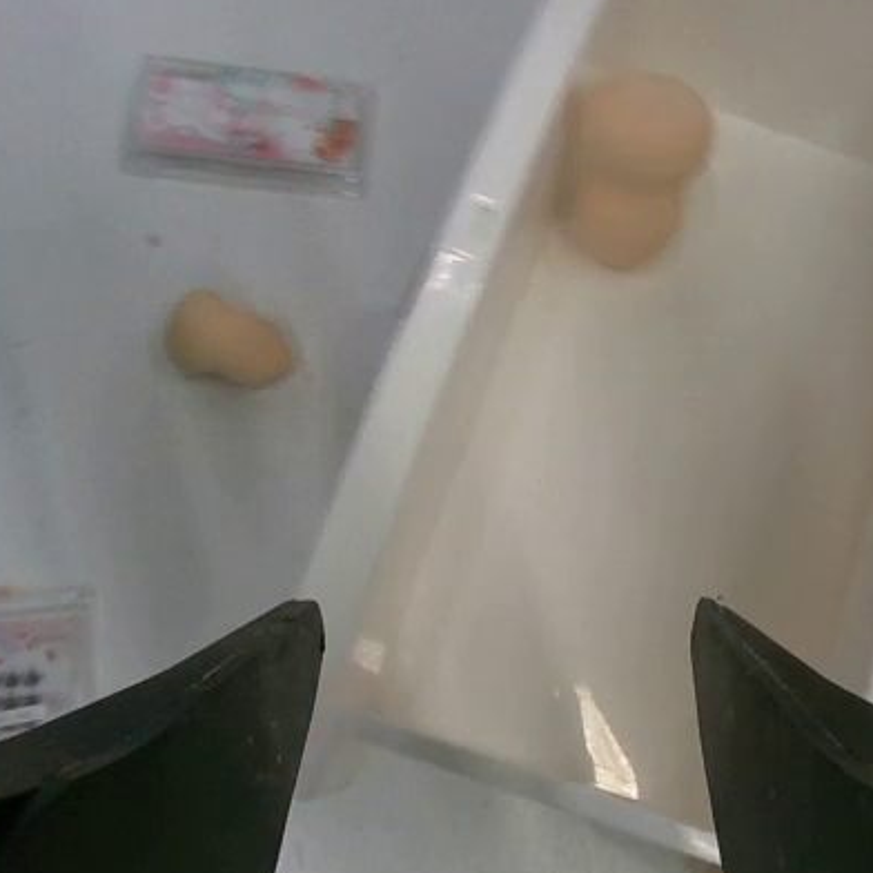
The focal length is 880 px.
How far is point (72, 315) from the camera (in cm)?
42.7
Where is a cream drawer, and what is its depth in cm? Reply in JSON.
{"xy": [426, 448], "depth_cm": 20.2}
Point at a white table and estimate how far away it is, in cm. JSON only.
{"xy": [32, 493], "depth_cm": 40.4}
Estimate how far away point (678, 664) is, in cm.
25.6
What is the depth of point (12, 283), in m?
0.428
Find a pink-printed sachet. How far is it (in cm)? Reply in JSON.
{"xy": [248, 119], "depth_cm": 46.2}
